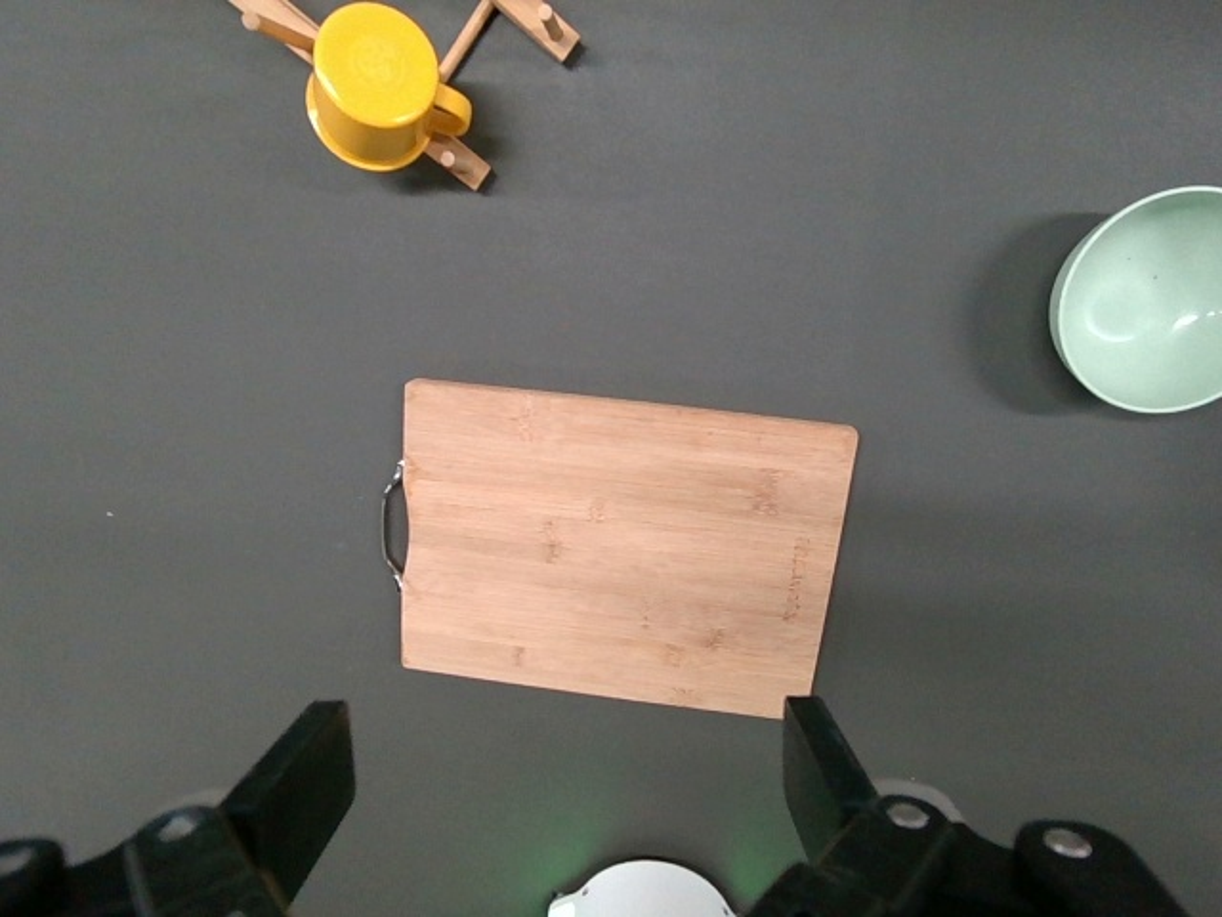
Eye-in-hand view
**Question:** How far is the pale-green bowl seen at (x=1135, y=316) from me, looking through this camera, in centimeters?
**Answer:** approx. 49.2 cm

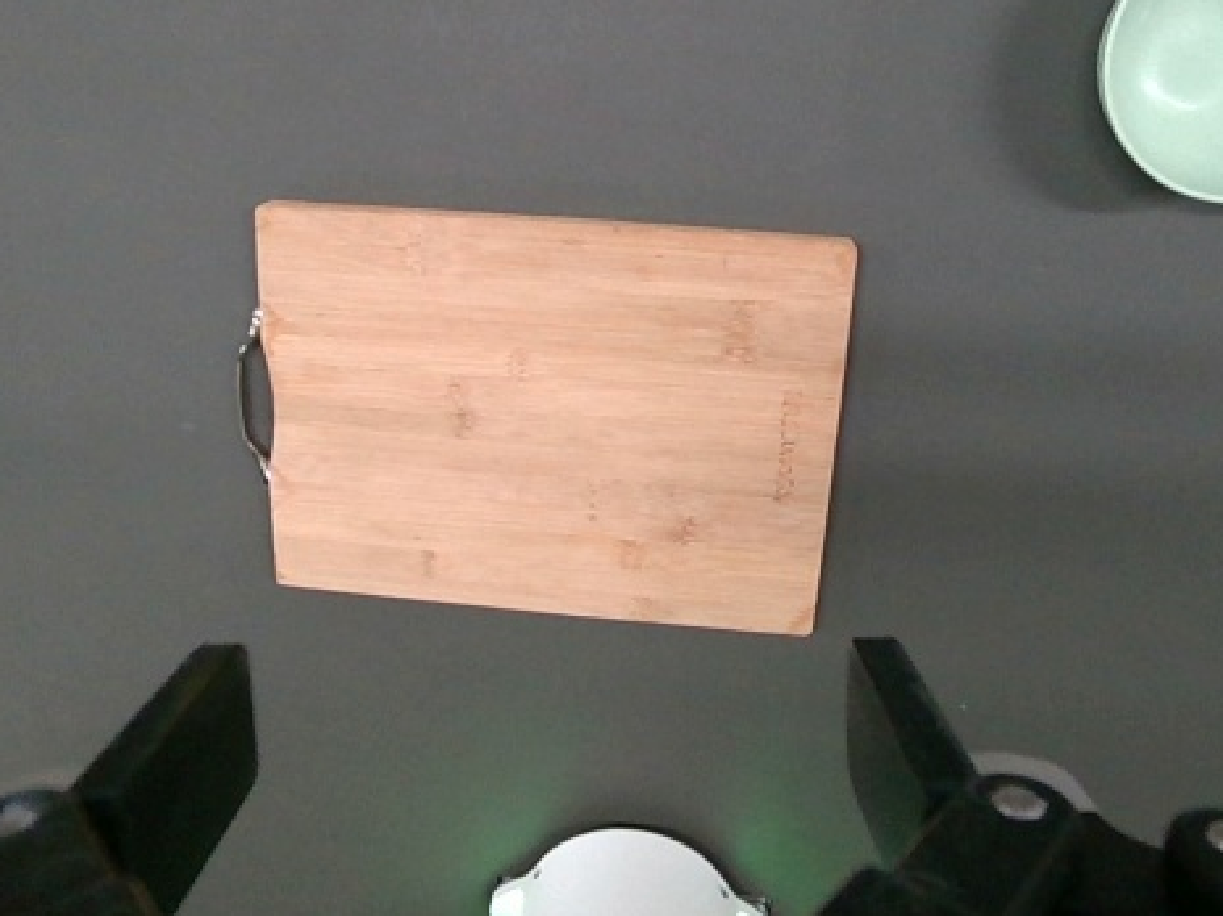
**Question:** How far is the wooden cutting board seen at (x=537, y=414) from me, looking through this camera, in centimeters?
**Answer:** approx. 58.1 cm

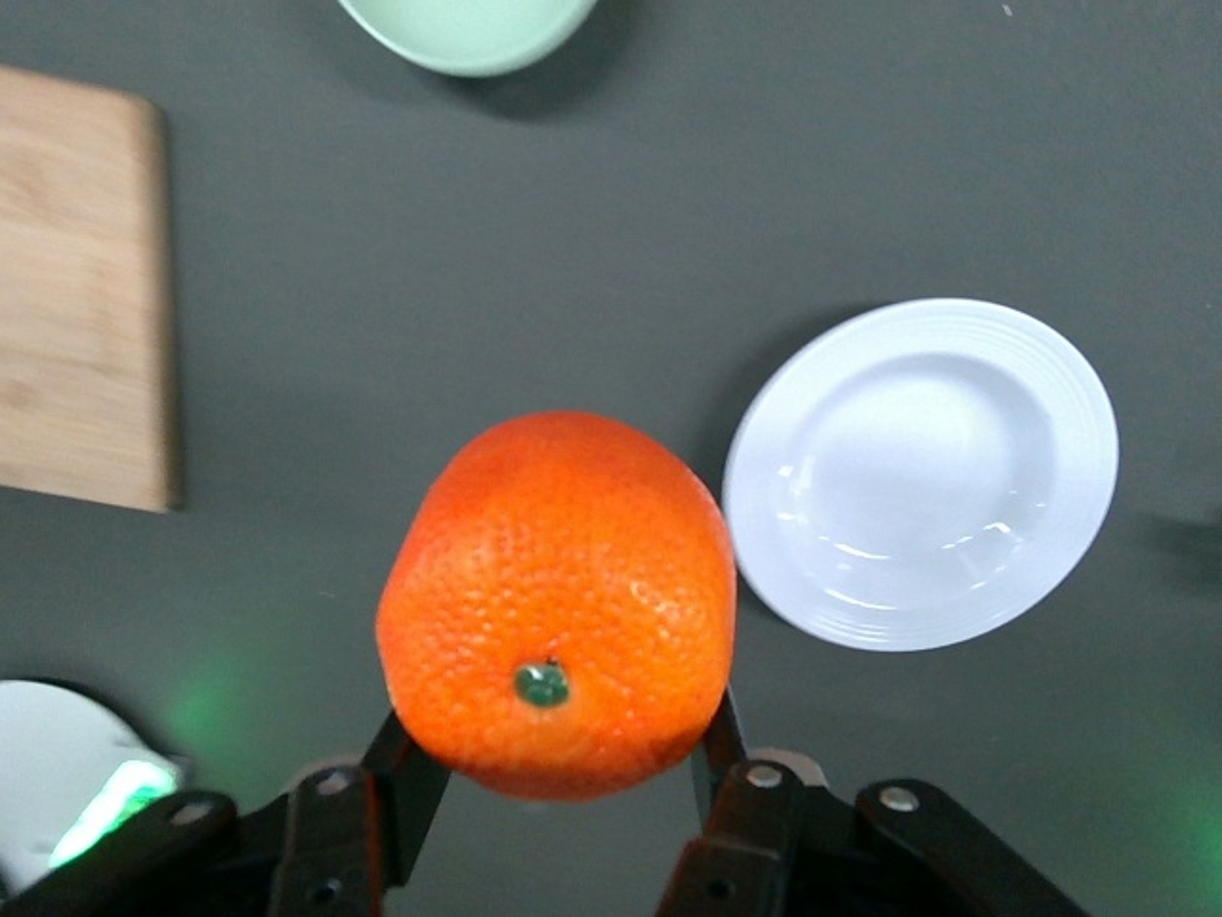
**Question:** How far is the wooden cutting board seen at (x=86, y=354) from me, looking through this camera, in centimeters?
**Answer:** approx. 42.4 cm

